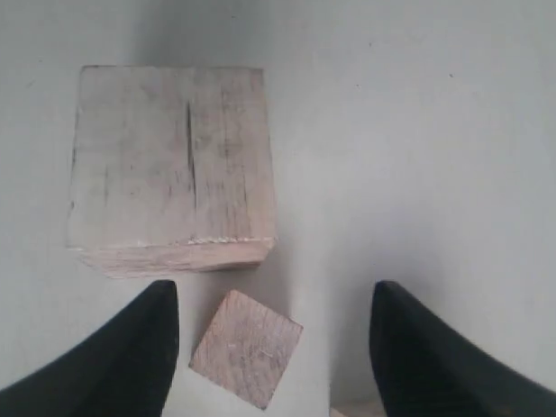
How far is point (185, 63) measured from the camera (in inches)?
11.13

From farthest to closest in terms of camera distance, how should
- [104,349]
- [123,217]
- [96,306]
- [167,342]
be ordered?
[96,306], [123,217], [167,342], [104,349]

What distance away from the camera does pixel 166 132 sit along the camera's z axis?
179 mm

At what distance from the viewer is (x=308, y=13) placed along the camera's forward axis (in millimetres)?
306

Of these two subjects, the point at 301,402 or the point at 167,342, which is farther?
the point at 301,402

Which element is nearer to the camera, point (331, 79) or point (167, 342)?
point (167, 342)

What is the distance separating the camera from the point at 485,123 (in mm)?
304

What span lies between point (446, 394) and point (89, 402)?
5.7 cm

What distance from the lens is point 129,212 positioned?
0.167 m

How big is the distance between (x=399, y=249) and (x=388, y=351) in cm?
17.0

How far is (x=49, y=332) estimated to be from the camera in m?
0.225

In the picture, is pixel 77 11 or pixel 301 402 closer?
pixel 301 402

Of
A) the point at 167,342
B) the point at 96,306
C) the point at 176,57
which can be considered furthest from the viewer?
the point at 176,57

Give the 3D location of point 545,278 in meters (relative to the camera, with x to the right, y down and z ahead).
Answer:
(0.165, 0.043, 0.280)

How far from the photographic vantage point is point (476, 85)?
31.1cm

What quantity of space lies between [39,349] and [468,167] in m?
0.269

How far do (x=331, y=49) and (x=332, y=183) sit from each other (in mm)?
98

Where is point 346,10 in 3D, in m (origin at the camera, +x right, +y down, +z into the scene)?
(0.049, -0.141, 0.312)

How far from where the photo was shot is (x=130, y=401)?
0.085 metres

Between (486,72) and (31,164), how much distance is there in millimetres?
301

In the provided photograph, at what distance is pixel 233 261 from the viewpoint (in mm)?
214

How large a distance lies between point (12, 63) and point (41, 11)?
1.64 inches

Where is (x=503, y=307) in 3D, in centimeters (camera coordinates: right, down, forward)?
(13.4, 5.9, 27.1)
